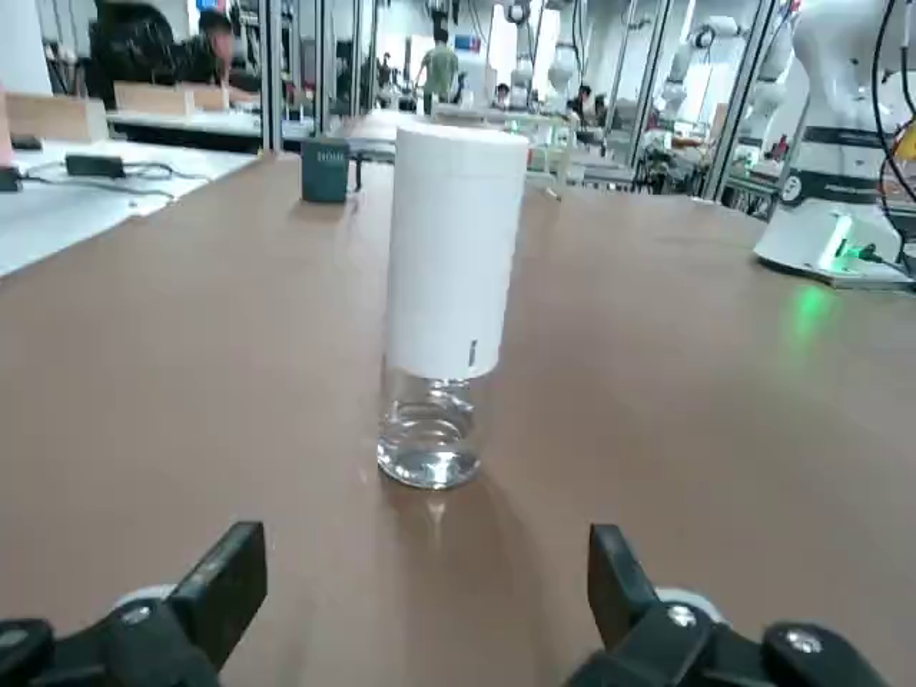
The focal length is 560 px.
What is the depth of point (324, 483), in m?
0.30
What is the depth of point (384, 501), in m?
0.29
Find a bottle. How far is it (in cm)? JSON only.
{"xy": [460, 178], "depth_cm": 23.3}
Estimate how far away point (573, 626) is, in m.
0.23
